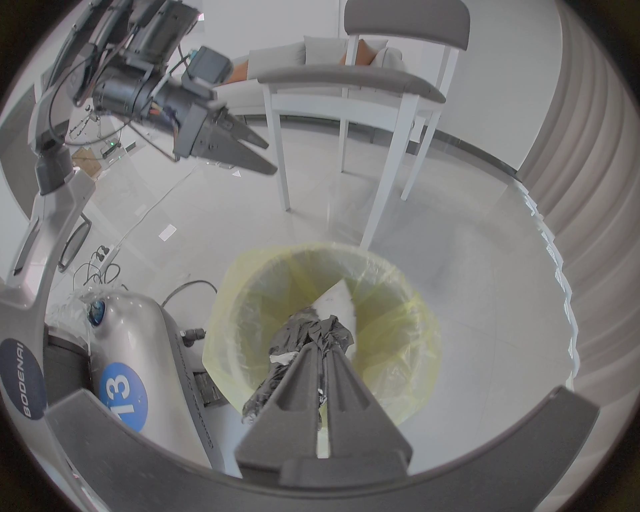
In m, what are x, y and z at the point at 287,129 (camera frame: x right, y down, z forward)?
(-0.272, -1.075, 1.253)

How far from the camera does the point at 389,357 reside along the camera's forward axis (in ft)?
0.638

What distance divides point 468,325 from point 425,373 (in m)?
0.407

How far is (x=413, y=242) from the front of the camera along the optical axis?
0.559 meters

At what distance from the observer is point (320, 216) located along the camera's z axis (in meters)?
0.630

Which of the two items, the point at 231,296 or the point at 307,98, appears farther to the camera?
the point at 307,98

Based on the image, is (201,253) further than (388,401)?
Yes

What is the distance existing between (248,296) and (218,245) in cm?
44.5

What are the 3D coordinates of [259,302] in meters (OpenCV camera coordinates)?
(-0.079, 0.059, 0.213)

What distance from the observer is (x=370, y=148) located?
3.342 ft

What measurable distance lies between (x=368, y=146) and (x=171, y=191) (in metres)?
1.264

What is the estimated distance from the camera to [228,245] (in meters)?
0.544

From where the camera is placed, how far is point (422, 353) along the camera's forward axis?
158 mm

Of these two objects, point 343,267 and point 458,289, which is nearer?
point 343,267

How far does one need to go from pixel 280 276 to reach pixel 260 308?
5.1 centimetres

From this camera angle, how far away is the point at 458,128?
113.9 cm

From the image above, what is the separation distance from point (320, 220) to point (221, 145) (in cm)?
51.1

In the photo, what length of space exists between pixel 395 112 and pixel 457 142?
1.855 meters

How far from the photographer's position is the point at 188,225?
1.971 ft

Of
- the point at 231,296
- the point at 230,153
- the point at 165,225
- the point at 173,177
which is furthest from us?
the point at 173,177

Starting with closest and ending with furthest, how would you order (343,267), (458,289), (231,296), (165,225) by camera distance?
(231,296) → (343,267) → (458,289) → (165,225)

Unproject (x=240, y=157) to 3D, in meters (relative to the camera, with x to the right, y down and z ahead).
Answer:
(-0.068, -0.084, 0.127)

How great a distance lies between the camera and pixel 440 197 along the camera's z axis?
72.6 centimetres
